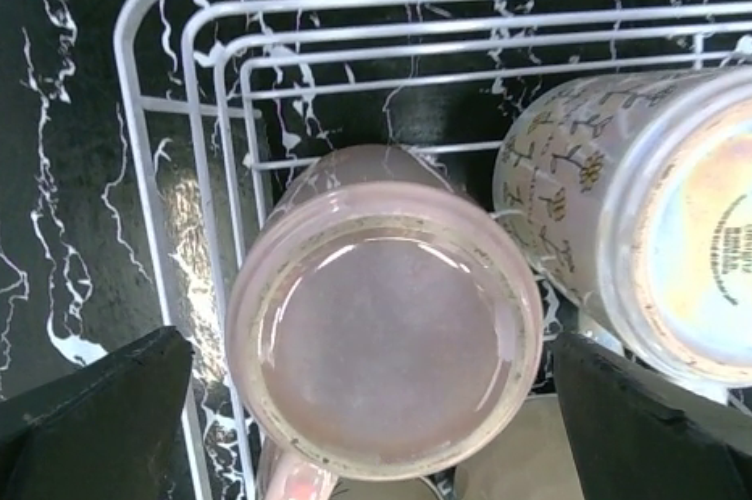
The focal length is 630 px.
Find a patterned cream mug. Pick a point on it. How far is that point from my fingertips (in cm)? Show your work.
Where the fingertips would meet: pixel (373, 341), depth ≈ 14.9 cm
Patterned cream mug: pixel (702, 213), depth ≈ 15.5 cm
Ahead = object depth - fingertip depth = 15.5 - 14.9 = 0.6 cm
Right of the fingertips ≈ 8.2 cm
Down from the fingertips ≈ -3.1 cm
Total distance = √(ahead² + right² + down²) = √(0.6² + 8.2² + (-3.1)²) = 8.8 cm
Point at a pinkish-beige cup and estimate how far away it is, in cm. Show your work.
Pixel: (383, 334)
Edge pixels: (260, 233), (504, 426)
Size in the image = √((504 - 260)² + (426 - 233)²) = 311 px
Physical size ≈ 8.3 cm
Depth = focal length · physical size / size in the image = 630 · 8.3 / 311 = 16.8 cm
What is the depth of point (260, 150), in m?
0.285
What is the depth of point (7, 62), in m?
0.270
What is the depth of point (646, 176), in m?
0.154
